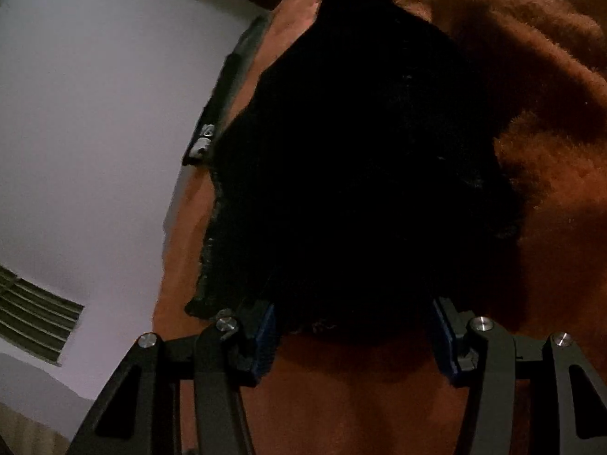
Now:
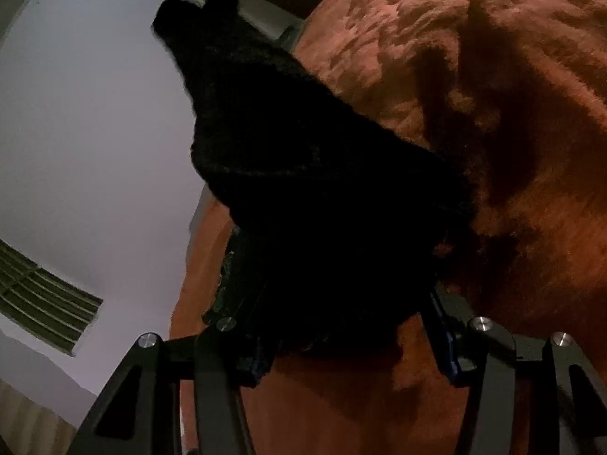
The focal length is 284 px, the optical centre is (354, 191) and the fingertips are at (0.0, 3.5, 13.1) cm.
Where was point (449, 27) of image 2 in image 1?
[421, 2]
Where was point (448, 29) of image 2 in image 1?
[421, 3]
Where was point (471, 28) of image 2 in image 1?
[443, 1]
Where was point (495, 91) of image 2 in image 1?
[467, 51]
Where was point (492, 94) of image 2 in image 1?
[464, 54]
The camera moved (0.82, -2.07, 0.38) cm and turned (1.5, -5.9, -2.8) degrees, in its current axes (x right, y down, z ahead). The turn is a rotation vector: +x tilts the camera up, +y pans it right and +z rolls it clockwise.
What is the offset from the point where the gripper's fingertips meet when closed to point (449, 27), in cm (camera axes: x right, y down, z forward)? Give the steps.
Same point in image 1: (421, 2)
Lens distortion: too large to triangulate
Estimated depth ≈ 18.7 cm
Right of the camera ≈ 7.4 cm
Down from the camera ≈ -12.9 cm
Offset = (right, down, depth) − fingertips = (7.4, -12.9, 18.7) − (0.0, 3.5, 13.1) = (7.4, -16.4, 5.6) cm
Between the fingers? no
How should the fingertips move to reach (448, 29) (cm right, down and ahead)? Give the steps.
Same point in image 1: (421, 3)
Lens distortion: too large to triangulate
Estimated depth ≈ 18.8 cm
Right of the camera ≈ 7.4 cm
Down from the camera ≈ -12.7 cm
Offset = (right, down, depth) − fingertips = (7.4, -12.7, 18.8) − (0.0, 3.5, 13.1) = (7.4, -16.2, 5.7) cm
Between the fingers? no
